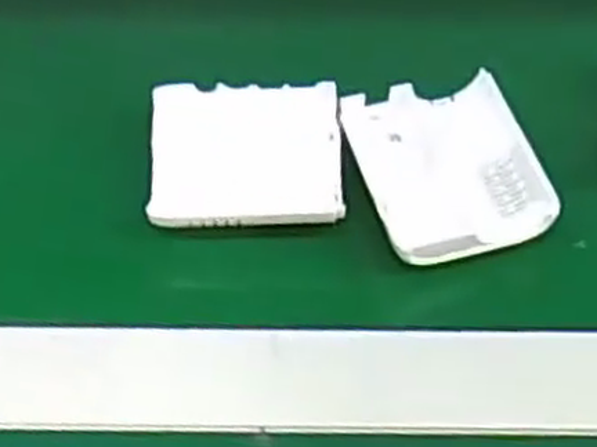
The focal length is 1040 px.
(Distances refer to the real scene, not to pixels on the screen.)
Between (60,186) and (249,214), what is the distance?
13.5cm

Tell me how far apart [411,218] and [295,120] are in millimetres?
67

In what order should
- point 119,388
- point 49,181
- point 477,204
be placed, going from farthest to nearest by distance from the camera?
point 49,181, point 477,204, point 119,388

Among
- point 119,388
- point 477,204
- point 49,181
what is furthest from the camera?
point 49,181

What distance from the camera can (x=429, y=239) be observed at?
40.9cm

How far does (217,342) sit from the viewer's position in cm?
40.3

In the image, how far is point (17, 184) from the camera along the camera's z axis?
50.8 centimetres

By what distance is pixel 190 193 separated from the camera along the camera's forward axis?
42.7 centimetres

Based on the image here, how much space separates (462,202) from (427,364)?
0.071 metres

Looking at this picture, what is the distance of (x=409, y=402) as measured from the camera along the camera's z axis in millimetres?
394

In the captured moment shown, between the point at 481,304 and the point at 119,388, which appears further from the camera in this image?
the point at 481,304

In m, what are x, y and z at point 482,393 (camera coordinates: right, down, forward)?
(0.068, 0.063, 0.394)

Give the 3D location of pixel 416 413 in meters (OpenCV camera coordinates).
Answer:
(0.043, 0.070, 0.391)

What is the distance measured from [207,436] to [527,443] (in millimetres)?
114

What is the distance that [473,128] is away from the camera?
0.447 meters

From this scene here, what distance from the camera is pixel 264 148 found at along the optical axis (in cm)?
43.8

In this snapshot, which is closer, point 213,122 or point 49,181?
point 213,122

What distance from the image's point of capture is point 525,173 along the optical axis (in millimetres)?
431

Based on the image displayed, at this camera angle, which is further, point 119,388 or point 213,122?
point 213,122

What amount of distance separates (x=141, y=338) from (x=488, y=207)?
0.151 metres

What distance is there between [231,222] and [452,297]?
0.330 ft

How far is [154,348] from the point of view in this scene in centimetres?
39.9

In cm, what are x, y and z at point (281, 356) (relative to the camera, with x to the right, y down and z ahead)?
(-0.7, 5.1, 40.3)
